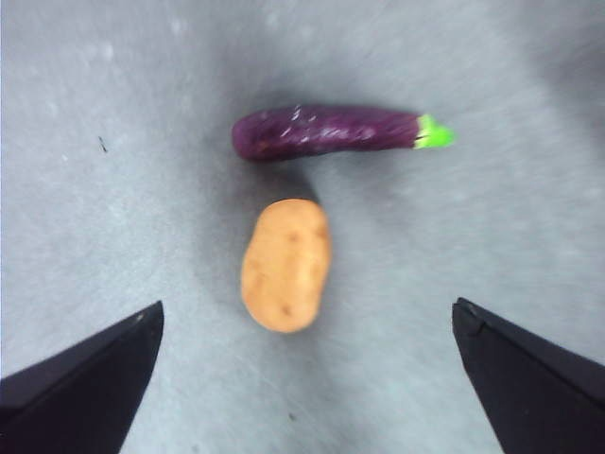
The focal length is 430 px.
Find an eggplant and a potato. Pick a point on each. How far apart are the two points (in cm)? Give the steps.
Eggplant: pixel (331, 130), depth ≈ 31.7 cm
Potato: pixel (285, 264), depth ≈ 28.1 cm
Offset across the image ≈ 10.1 cm
Depth offset = 31.7 - 28.1 = 3.6 cm
Distance = sqrt(offset across the image^2 + depth offset^2) = sqrt(10.1^2 + 3.6^2) = 10.7 cm
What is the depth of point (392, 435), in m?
0.309
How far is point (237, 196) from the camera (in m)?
0.346
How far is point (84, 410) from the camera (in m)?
0.092
